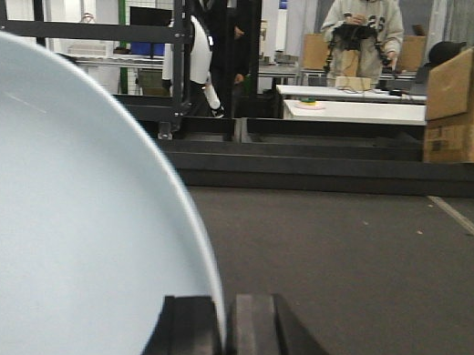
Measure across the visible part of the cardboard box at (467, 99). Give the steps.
True span: about 25.7 cm
Edges: (467, 50), (467, 161)
Span in pixels = 161 - 50 = 111 px
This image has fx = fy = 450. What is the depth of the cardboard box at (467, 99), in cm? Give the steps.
Depth = focal length * true span / span in pixels = 450 * 25.7 / 111 = 104.2 cm
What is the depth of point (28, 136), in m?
0.16
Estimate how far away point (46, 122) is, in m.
0.15
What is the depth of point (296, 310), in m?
0.61
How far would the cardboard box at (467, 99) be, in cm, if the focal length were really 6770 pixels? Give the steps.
Depth = focal length * true span / span in pixels = 6770 * 25.7 / 111 = 1567.5 cm
